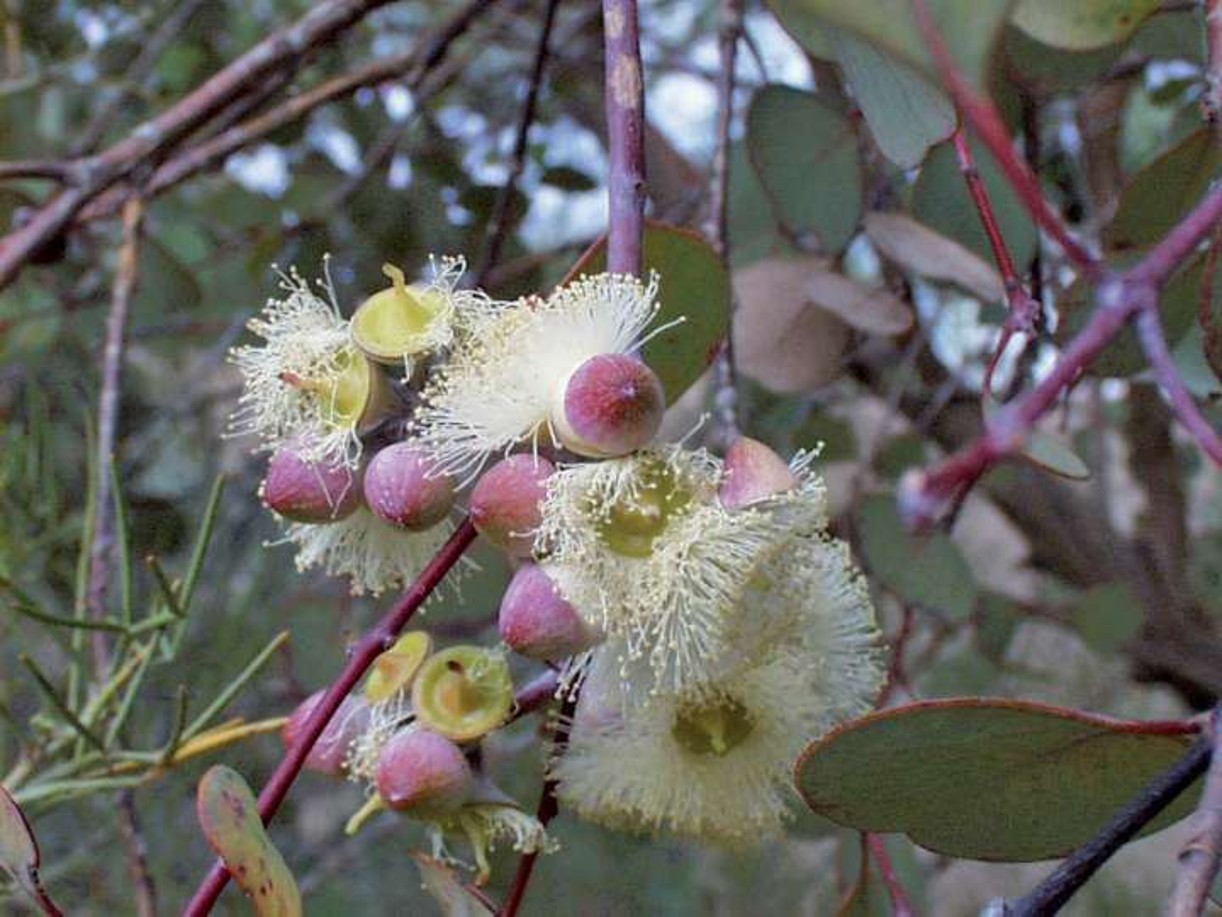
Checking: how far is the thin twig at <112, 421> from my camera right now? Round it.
33 centimetres.

